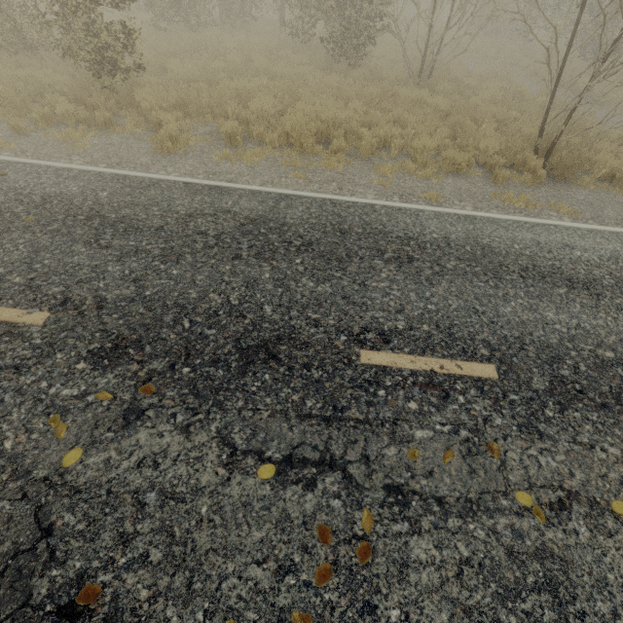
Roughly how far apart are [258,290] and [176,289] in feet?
3.30

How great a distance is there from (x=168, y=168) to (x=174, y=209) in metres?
1.96

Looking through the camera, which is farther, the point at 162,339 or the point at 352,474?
the point at 162,339

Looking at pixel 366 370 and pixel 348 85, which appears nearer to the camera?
pixel 366 370

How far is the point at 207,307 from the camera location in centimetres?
372

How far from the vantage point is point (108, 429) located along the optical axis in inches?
107

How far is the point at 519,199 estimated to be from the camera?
21.4ft

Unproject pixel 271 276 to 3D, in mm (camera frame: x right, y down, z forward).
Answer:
(-540, -462, 4164)

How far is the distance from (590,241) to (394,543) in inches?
240

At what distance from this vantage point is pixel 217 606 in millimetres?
2078

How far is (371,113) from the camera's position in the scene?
9.42 metres

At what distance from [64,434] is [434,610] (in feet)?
10.4

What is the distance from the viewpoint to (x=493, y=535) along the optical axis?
8.00 ft

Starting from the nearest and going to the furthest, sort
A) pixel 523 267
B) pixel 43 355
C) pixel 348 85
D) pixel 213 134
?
pixel 43 355 < pixel 523 267 < pixel 213 134 < pixel 348 85

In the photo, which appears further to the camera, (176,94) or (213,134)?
(176,94)

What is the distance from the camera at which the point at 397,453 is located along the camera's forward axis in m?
2.79

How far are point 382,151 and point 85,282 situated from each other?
720 cm

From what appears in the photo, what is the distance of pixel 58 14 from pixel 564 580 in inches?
512

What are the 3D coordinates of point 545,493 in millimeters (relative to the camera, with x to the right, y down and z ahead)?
(2004, 1554, 2666)

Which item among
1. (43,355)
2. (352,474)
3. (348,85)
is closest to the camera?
(352,474)

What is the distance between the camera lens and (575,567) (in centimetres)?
235

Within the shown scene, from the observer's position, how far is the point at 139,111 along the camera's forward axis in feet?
27.0

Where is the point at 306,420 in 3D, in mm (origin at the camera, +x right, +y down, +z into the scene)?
(-50, 1017, 2918)
